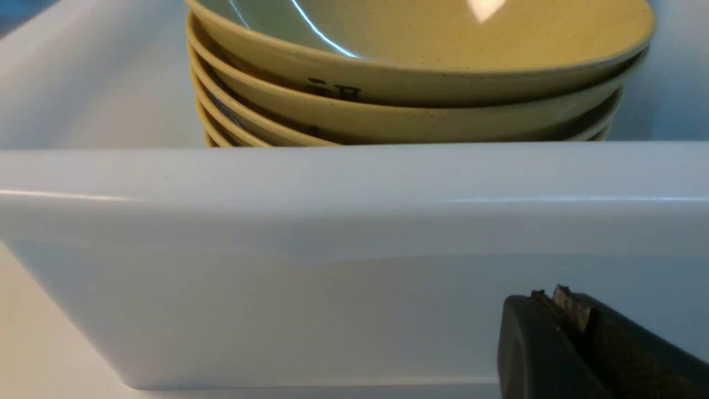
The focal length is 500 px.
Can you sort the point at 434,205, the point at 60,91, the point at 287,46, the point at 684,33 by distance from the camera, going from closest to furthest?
1. the point at 434,205
2. the point at 287,46
3. the point at 60,91
4. the point at 684,33

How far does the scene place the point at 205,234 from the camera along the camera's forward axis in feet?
0.432

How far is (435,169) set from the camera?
0.446 feet

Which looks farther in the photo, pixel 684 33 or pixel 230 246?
pixel 684 33

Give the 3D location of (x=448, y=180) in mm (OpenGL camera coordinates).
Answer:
(24, 7, -133)

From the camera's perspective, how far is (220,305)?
0.190 m

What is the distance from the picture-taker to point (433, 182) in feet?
0.434

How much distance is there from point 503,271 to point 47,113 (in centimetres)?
20.3

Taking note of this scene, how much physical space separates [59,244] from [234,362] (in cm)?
11.0

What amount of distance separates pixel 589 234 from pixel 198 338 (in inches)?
6.21

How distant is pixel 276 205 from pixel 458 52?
9.11 inches

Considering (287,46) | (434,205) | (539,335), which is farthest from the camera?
(287,46)

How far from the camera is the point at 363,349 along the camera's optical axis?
8.52 inches

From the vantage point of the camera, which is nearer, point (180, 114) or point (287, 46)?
point (287, 46)

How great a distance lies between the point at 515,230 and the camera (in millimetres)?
130

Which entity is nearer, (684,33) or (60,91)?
(60,91)

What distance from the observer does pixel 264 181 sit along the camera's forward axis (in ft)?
0.438

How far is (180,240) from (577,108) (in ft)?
0.491

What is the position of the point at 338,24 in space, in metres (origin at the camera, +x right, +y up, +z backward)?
(-0.012, 0.118, -0.324)

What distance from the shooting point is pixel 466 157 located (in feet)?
0.459

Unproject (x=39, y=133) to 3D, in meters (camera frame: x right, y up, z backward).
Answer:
(-0.136, 0.031, -0.214)

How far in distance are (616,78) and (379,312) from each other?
0.127 m

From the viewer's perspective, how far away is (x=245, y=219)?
0.129 meters
